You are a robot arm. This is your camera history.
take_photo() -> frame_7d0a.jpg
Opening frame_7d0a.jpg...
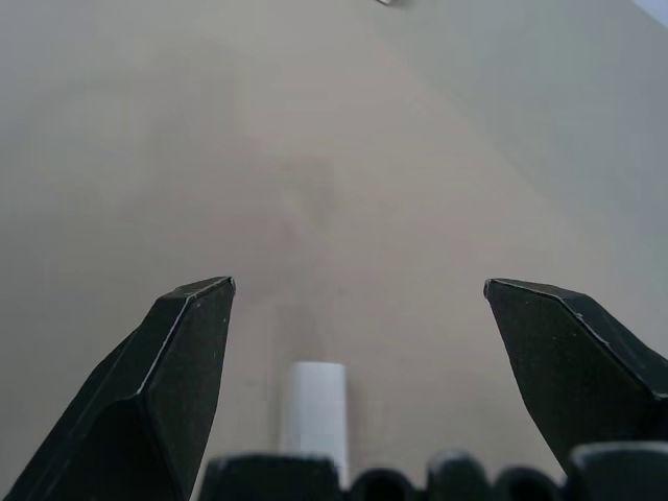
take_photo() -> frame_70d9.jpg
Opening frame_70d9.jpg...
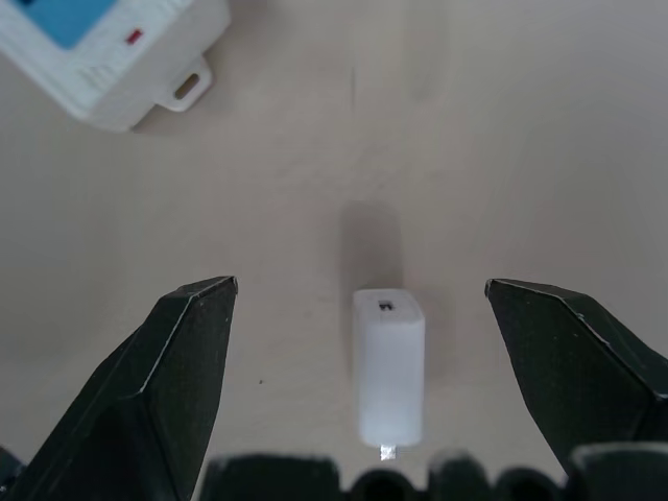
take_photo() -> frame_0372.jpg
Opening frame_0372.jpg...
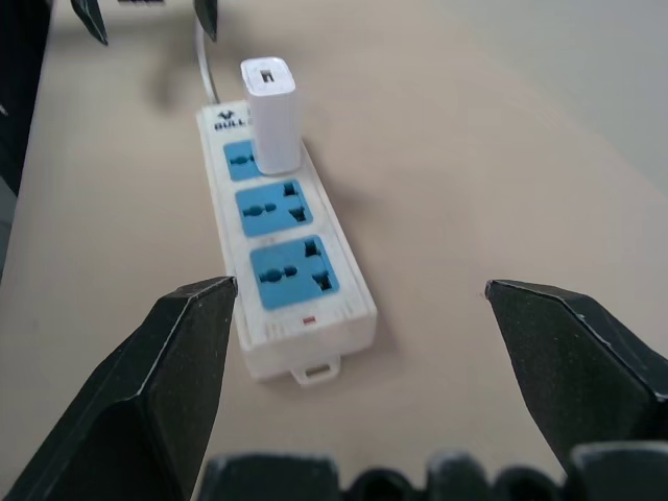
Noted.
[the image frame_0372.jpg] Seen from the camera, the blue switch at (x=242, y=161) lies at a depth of 23.2 cm.
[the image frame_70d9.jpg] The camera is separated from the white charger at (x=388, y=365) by 13.9 cm.
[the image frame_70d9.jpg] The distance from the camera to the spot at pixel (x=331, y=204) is 15.5 cm.
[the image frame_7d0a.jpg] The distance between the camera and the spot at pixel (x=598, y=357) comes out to 6.5 cm.
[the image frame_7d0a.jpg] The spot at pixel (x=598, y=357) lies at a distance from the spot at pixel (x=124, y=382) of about 7.3 cm.
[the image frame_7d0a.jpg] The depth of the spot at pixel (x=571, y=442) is 7.2 cm.
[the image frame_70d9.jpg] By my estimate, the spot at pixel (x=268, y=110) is 14.7 cm from the camera.
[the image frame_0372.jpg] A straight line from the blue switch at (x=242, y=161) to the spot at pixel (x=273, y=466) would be 20.4 cm long.
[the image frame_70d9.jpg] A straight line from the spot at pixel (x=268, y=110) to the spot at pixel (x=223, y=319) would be 8.4 cm long.
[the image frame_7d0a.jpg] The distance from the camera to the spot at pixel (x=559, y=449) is 7.5 cm.
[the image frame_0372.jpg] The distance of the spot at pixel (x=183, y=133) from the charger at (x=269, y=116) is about 12.4 cm.
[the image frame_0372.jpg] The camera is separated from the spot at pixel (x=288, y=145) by 21.5 cm.
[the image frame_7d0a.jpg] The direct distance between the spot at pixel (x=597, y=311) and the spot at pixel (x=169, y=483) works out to 7.7 cm.
